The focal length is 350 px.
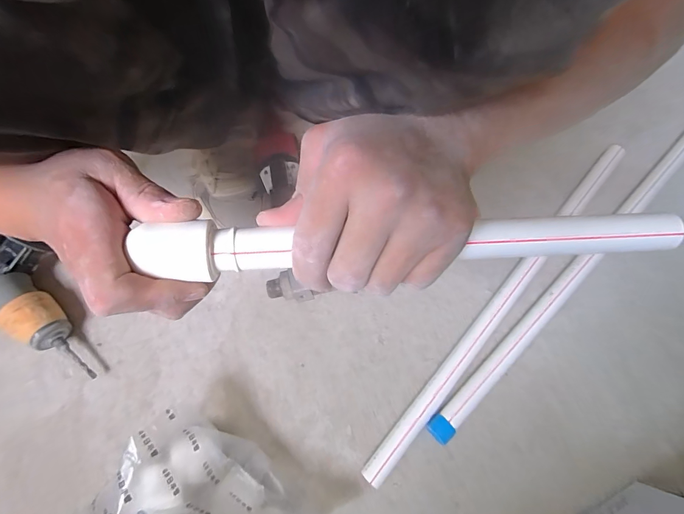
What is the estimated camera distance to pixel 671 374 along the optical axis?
42.9cm

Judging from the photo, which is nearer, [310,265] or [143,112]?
[310,265]

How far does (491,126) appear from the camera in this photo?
0.716 ft

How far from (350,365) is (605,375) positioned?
1.034ft

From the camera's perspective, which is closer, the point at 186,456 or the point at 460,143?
the point at 460,143

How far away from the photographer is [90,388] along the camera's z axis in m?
0.429

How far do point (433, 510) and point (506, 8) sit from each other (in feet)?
1.481

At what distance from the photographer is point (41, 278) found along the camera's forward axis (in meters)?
0.462

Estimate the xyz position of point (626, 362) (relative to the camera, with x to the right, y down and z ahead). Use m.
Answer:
(0.356, 0.131, 0.438)

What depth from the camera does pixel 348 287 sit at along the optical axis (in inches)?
7.30

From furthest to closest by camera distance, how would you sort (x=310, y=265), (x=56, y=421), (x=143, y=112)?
(x=56, y=421) → (x=143, y=112) → (x=310, y=265)

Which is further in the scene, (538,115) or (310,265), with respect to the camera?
(538,115)

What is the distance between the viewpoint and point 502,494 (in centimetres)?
38.6

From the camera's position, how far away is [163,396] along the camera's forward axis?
0.424m

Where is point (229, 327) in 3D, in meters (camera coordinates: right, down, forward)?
(-0.147, 0.093, 0.457)

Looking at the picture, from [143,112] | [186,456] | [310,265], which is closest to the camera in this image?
[310,265]

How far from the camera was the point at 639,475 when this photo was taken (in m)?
0.391

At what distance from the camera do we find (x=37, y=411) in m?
0.424

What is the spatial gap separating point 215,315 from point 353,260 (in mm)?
341

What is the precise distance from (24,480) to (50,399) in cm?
8.5

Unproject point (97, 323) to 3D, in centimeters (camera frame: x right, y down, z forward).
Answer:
(-32.1, 8.7, 45.8)

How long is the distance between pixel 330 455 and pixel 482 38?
421 millimetres

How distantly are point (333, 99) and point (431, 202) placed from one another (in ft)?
0.424
